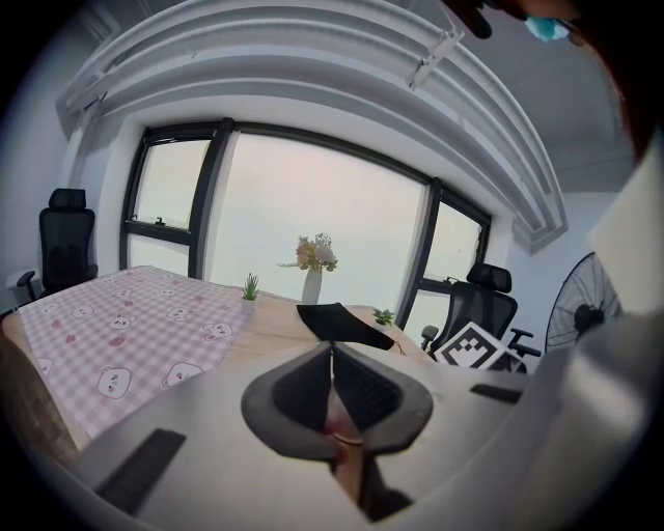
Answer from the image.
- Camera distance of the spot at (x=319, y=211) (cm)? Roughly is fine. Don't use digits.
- One hundred seven centimetres
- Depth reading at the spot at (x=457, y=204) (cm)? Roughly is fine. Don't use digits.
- One hundred seventeen centimetres
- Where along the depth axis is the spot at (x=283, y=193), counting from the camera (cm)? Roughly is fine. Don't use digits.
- One hundred one centimetres
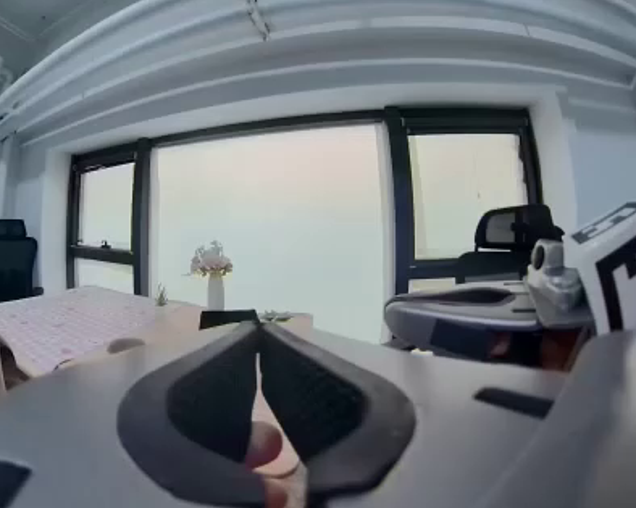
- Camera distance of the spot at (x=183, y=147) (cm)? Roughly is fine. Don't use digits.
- One hundred forty-one centimetres
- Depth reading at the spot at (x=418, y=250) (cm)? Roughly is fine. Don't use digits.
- One hundred thirty-eight centimetres
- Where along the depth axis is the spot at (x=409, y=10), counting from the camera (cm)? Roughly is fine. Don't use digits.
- Seventy-one centimetres
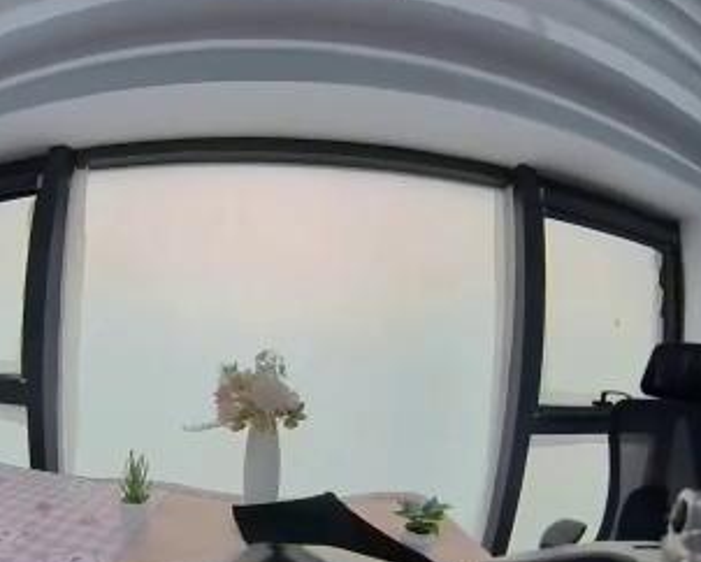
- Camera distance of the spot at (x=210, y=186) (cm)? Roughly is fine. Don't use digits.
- One hundred nineteen centimetres
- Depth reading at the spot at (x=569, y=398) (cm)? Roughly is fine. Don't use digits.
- One hundred twenty-five centimetres
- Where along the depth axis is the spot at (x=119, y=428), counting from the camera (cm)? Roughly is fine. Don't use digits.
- Ninety-seven centimetres
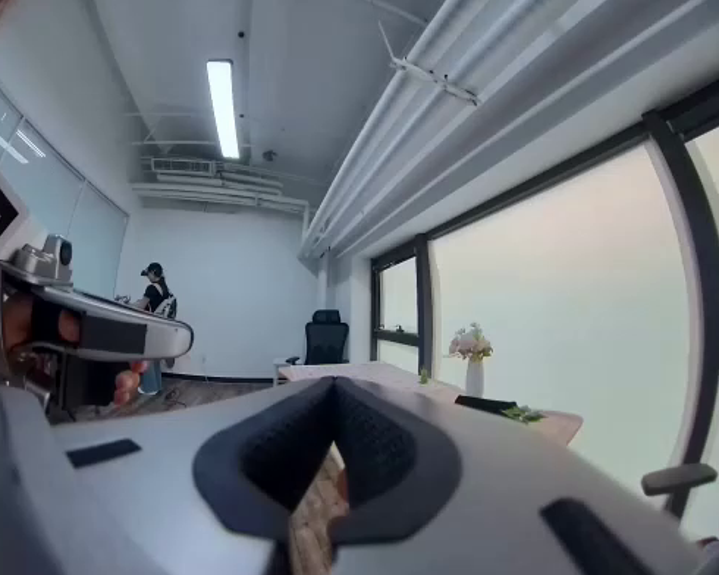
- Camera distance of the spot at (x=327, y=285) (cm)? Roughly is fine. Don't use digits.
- Three hundred twenty-one centimetres
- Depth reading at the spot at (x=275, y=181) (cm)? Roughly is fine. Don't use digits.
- Two hundred eighty-nine centimetres
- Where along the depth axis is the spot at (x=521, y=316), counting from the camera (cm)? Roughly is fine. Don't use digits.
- One hundred eleven centimetres
